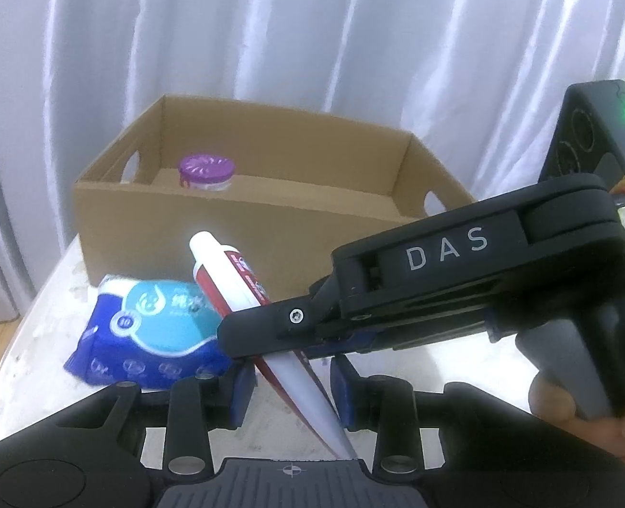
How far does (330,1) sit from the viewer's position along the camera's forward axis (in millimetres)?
449

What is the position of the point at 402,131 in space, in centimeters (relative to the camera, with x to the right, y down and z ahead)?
(13.4, -18.4, 50.1)

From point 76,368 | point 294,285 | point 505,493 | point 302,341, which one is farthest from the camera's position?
point 294,285

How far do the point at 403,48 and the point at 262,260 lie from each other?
0.45 metres

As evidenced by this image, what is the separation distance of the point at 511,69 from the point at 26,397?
81.8cm

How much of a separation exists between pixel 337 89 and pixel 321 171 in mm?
147

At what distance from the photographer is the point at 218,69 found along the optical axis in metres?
0.49

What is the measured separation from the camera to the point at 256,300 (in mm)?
143

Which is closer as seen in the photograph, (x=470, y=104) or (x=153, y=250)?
(x=153, y=250)

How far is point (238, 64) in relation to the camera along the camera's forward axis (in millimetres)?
486

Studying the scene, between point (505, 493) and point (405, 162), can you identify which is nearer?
point (505, 493)

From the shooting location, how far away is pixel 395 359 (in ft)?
1.05

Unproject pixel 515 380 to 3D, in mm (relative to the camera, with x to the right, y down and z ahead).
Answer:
(230, 136, 336)

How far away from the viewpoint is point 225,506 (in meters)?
0.05

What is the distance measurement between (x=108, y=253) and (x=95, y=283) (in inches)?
1.50

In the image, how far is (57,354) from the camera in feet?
0.73

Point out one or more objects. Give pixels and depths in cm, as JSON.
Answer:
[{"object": "cardboard box", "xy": [245, 231], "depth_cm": 24.8}, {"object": "white table", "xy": [34, 345], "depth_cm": 21.9}, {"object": "purple-lidded jar", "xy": [207, 173], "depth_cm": 38.0}]

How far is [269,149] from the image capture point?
1.637 ft
